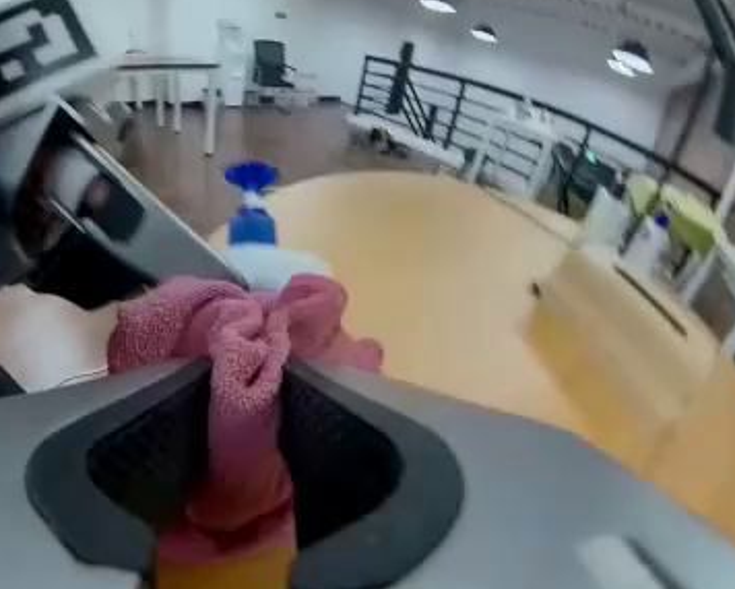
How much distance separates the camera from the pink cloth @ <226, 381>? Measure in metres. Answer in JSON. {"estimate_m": 0.10}
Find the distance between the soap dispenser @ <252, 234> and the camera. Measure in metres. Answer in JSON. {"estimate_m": 0.15}
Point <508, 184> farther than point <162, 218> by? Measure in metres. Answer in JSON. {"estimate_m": 3.01}
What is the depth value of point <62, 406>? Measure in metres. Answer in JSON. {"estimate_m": 0.05}
